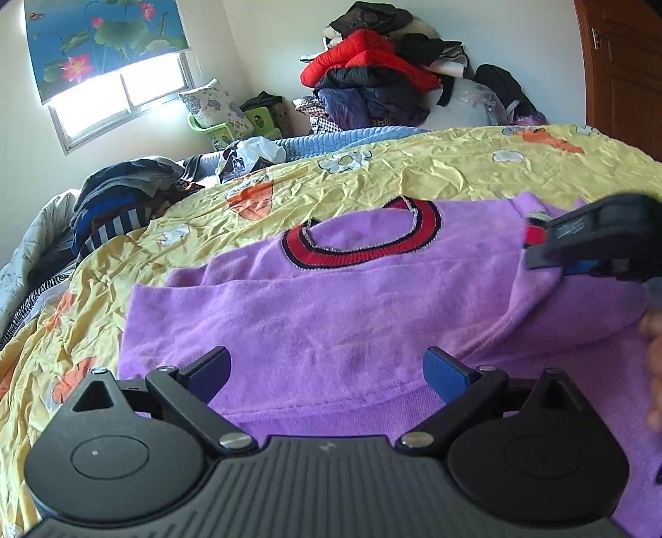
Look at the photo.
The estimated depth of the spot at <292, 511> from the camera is 39 mm.
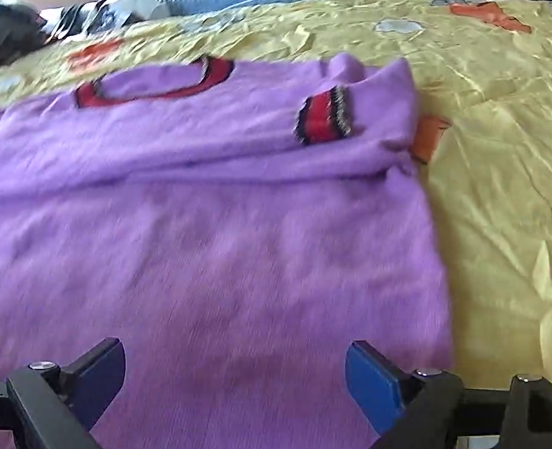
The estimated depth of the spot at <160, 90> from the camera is 439 mm.
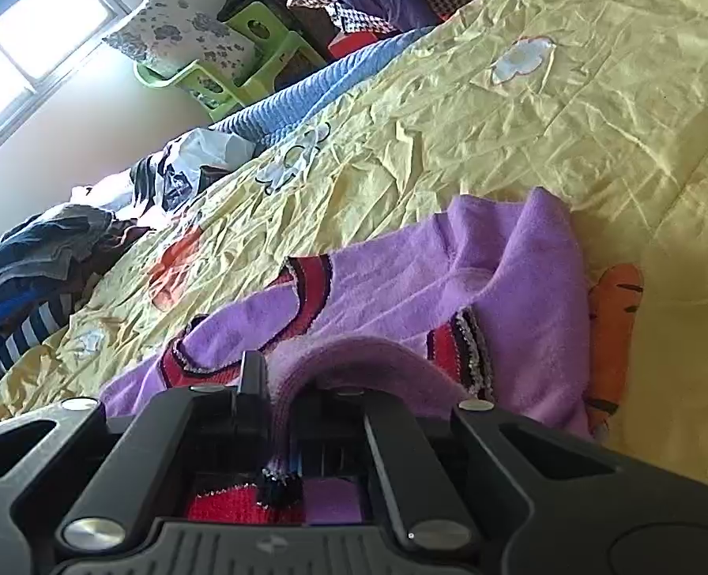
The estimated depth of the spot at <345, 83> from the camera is 687 mm.
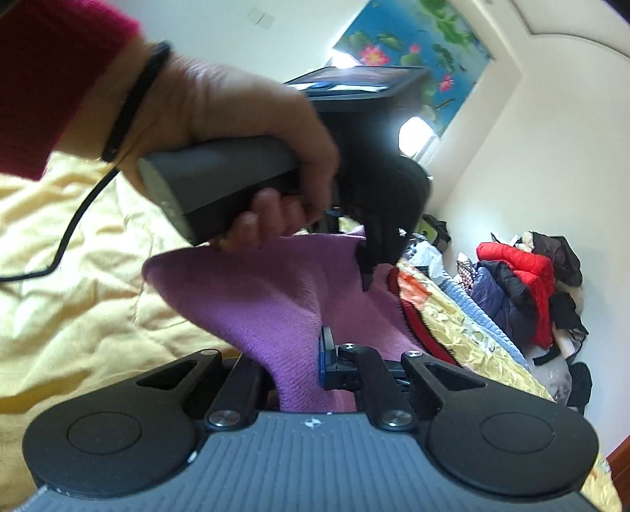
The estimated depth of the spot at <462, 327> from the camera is 500 mm.
